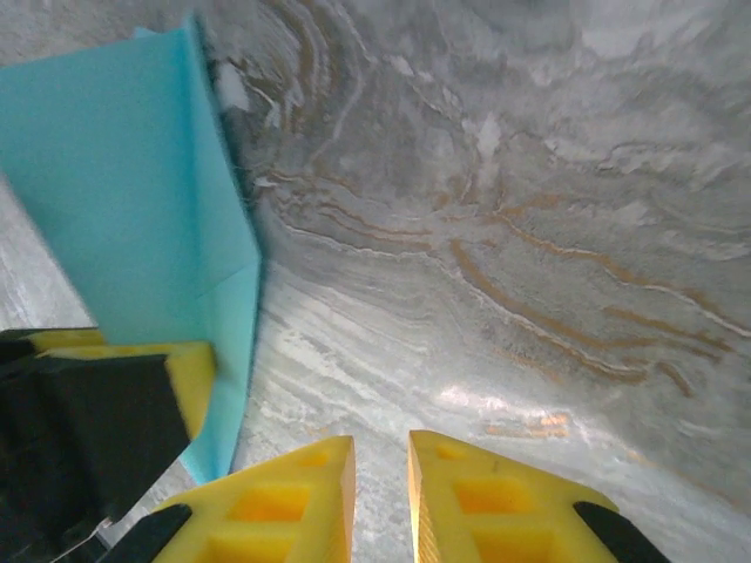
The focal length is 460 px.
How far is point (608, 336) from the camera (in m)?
0.10
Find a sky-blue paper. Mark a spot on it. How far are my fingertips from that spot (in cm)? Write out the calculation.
Where the fingertips would meet: pixel (382, 455), depth ≈ 9.3 cm
Sky-blue paper: pixel (115, 163), depth ≈ 16.0 cm
Ahead = object depth − fingertip depth = 16.0 − 9.3 = 6.7 cm
Right of the fingertips ≈ -9.3 cm
Down from the fingertips ≈ -7.7 cm
Straight-line distance = √(ahead² + right² + down²) = √(6.7² + (-9.3)² + (-7.7)²) = 13.8 cm
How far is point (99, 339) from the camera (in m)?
0.18
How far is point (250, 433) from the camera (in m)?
0.20
